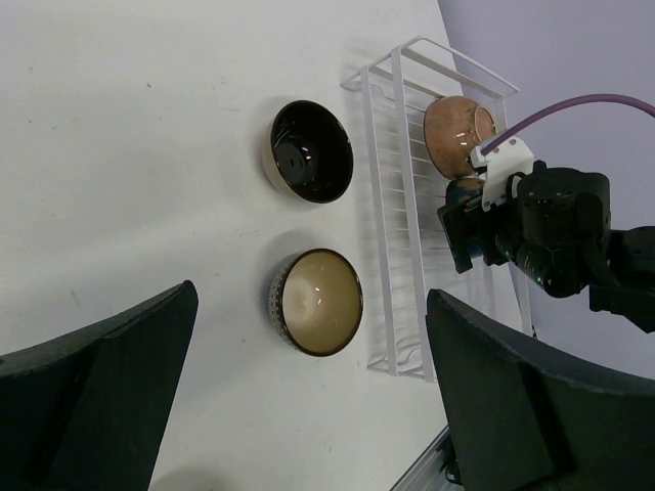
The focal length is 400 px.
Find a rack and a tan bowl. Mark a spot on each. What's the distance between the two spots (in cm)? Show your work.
Rack: at (417, 74), depth ≈ 67.7 cm
Tan bowl: at (457, 123), depth ≈ 57.1 cm
Gap across the image ≈ 12.2 cm
Depth gap = 67.7 - 57.1 = 10.6 cm
Straight-line distance = √(gap across the image² + depth gap²) = √(12.2² + 10.6²) = 16.2 cm
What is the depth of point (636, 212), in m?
0.671
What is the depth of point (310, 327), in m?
0.455
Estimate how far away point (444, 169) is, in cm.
60.2
